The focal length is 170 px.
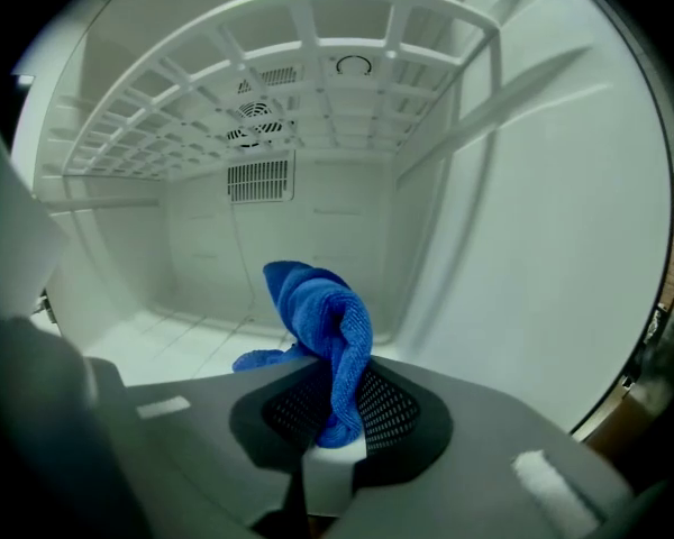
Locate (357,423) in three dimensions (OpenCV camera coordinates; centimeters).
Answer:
(1.2, 9.6, 8.2)

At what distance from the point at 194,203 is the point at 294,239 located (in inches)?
6.89

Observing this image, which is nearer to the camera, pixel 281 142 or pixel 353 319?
pixel 353 319

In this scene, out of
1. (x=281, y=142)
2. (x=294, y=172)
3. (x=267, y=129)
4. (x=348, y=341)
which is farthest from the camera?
(x=294, y=172)

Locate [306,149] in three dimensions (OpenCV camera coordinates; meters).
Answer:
(-0.039, -0.148, 0.184)

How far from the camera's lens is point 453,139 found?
0.206ft

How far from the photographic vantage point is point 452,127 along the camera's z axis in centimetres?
6.1

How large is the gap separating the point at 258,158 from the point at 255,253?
0.126 metres

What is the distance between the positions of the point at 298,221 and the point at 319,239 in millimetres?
36

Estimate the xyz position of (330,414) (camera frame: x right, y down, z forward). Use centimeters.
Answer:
(-0.5, 9.4, 8.9)

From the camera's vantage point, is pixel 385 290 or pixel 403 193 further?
pixel 385 290

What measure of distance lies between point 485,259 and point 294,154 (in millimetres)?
225

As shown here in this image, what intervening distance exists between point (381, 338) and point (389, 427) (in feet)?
0.358

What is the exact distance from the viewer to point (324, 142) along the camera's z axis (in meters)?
0.147

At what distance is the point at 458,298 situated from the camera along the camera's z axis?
0.220ft

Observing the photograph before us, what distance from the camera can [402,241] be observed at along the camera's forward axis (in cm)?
14.9

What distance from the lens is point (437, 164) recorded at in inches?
3.23

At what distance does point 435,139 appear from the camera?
3.15 inches

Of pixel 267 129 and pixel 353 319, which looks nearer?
pixel 353 319

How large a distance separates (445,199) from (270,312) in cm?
24.6

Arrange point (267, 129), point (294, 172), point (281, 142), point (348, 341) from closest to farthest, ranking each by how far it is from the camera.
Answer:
point (348, 341)
point (267, 129)
point (281, 142)
point (294, 172)

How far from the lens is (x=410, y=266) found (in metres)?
0.129

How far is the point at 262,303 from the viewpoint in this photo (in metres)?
0.240
